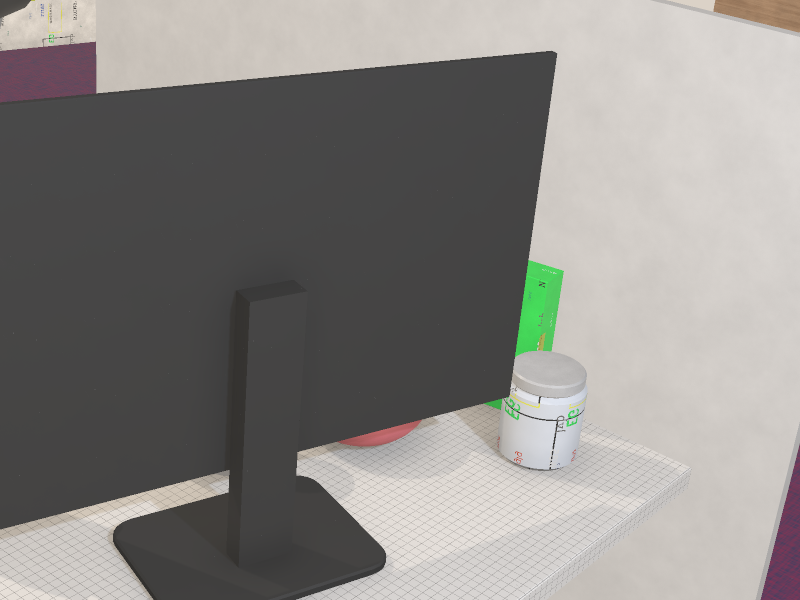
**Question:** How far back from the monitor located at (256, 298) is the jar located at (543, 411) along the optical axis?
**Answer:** 0.28 meters

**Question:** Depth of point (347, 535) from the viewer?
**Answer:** 1.29 meters

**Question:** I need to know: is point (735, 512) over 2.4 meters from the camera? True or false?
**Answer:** false

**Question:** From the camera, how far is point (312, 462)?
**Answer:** 1.42 meters

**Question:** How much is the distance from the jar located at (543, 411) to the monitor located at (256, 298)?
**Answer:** 0.41 meters

